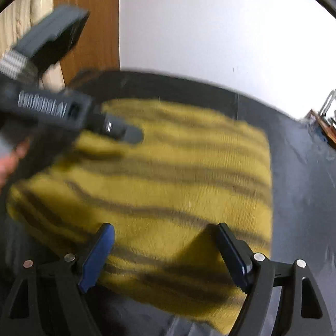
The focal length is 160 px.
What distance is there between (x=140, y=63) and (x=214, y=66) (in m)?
0.772

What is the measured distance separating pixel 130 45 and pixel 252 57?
1226 millimetres

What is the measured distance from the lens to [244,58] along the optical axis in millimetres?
1163

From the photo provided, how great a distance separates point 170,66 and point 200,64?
317 mm

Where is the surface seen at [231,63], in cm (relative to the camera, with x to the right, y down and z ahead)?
(62.9, -105.2, 125.1)

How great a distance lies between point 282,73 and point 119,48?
5.681ft

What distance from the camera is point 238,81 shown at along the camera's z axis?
137.7 cm

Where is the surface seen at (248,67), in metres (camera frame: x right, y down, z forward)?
(0.796, -1.018, 1.222)

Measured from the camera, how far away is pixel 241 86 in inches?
55.73

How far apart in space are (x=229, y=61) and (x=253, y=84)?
358 millimetres

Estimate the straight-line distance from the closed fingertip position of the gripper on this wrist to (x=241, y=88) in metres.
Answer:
1.764

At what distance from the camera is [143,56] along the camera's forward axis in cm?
139.7

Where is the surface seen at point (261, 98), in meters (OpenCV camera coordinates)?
(1.022, -0.777, 1.431)

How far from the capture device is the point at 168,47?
1.280m

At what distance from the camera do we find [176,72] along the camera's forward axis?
1.485 meters

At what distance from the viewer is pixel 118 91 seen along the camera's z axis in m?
0.396

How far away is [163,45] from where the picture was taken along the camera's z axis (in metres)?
1.266

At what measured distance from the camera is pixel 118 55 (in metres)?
1.437

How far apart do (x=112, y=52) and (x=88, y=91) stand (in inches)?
56.19
